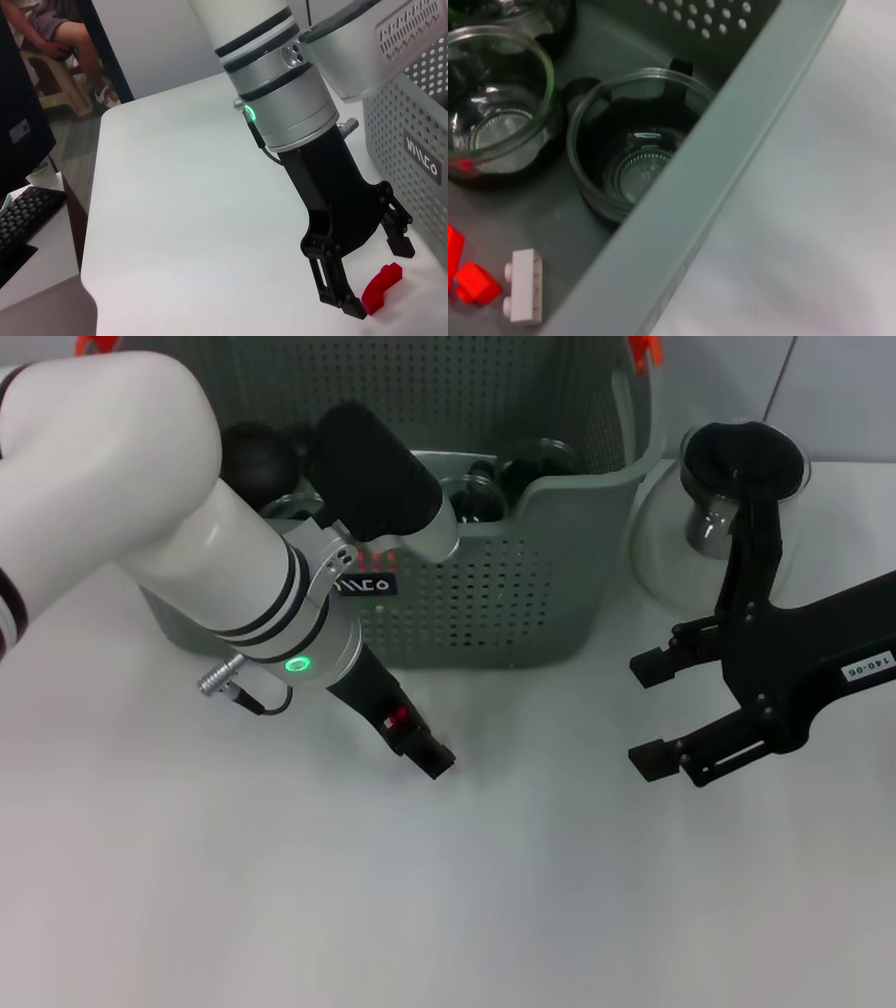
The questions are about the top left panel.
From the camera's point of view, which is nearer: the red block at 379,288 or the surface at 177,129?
Should be the red block at 379,288.
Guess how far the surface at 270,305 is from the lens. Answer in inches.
The surface at 270,305 sits about 15.3 inches away.
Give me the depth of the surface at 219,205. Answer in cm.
50.5 centimeters.
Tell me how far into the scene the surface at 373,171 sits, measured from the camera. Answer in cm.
48.3 centimeters, roughly.
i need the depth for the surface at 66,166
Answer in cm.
That's 210.8 centimeters.
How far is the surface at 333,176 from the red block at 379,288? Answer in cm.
Roughly 15.2 centimeters.
